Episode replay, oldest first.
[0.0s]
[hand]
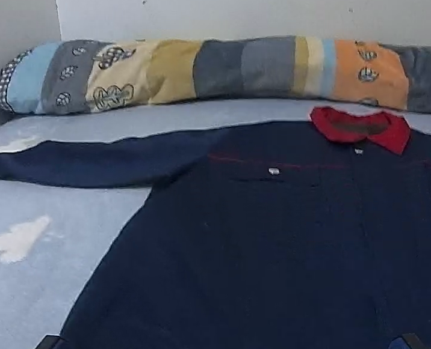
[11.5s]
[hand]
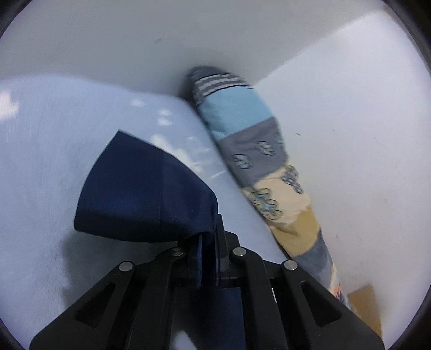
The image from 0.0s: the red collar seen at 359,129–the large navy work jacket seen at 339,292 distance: 39 cm
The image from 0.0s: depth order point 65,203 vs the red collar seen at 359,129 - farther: the red collar seen at 359,129
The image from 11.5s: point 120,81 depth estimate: 25 cm
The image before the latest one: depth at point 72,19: 130 cm
